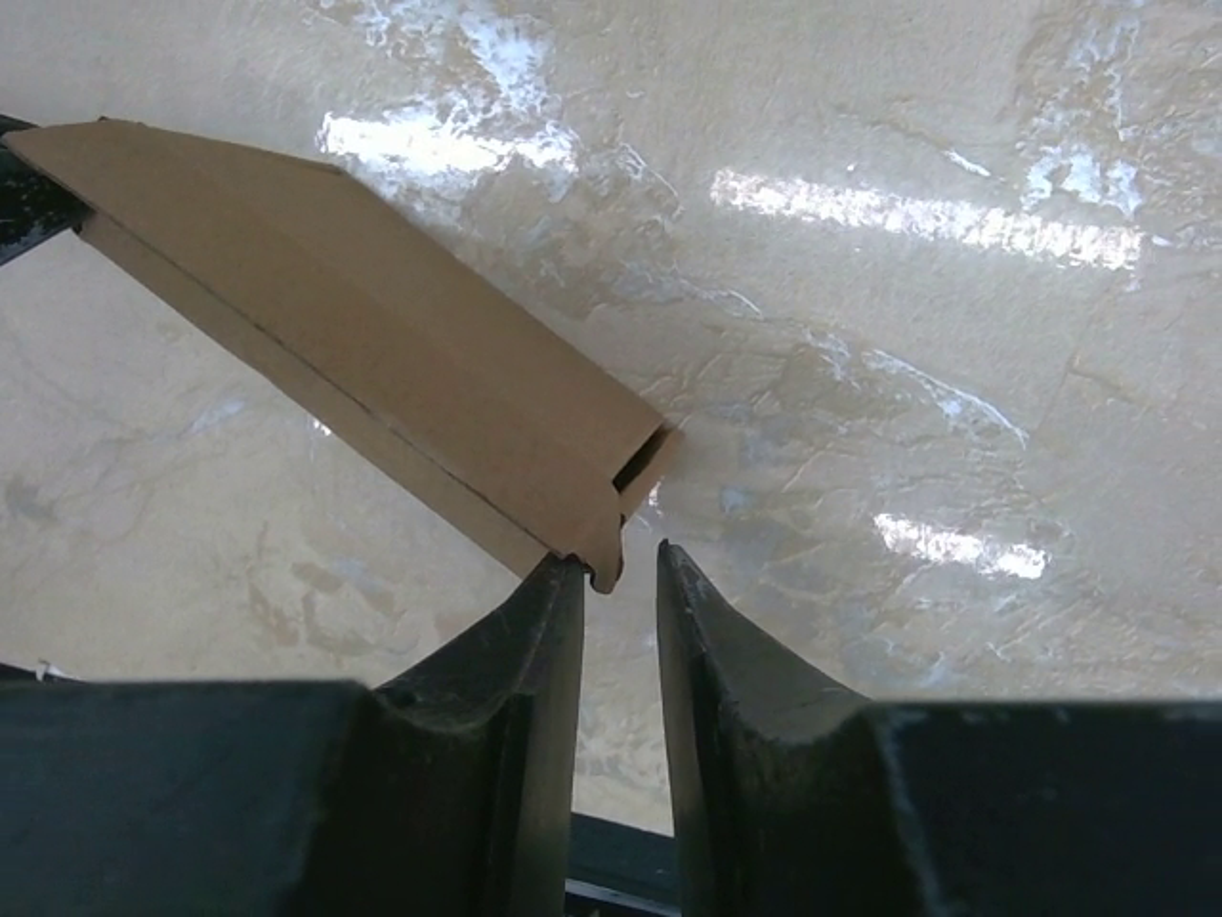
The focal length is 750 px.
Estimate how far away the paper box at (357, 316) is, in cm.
15.0
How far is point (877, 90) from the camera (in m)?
0.199
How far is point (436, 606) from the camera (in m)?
0.256
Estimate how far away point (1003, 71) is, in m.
0.193
